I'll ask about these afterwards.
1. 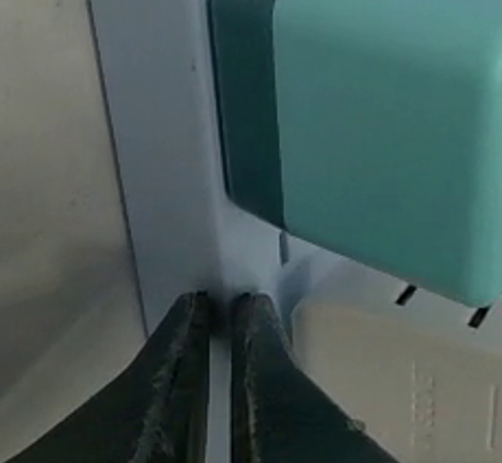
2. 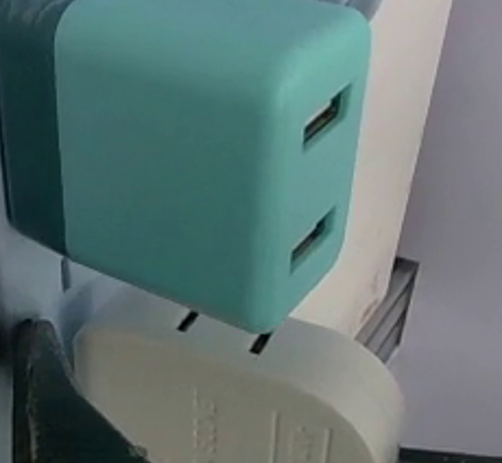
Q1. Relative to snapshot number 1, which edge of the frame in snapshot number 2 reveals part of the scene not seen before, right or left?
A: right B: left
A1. A: right

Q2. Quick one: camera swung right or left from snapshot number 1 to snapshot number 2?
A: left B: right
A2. B: right

